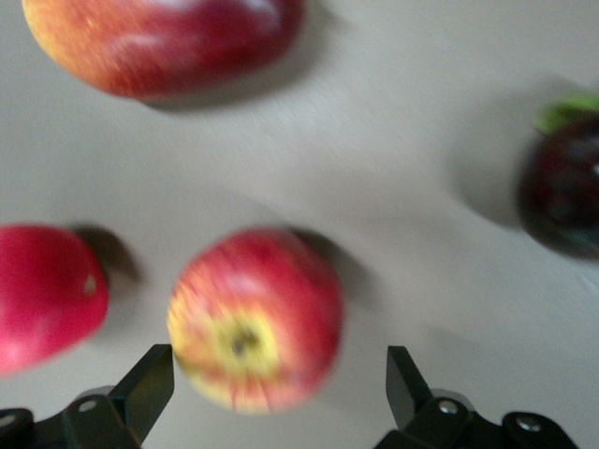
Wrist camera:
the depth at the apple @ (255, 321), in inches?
5.3 in
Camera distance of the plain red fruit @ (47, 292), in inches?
6.4 in
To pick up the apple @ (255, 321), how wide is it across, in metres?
0.068 m
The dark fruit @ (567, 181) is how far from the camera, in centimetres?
12.0 cm
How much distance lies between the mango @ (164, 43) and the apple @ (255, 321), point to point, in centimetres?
10.6 cm
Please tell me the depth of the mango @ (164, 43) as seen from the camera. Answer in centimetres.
12.9 cm
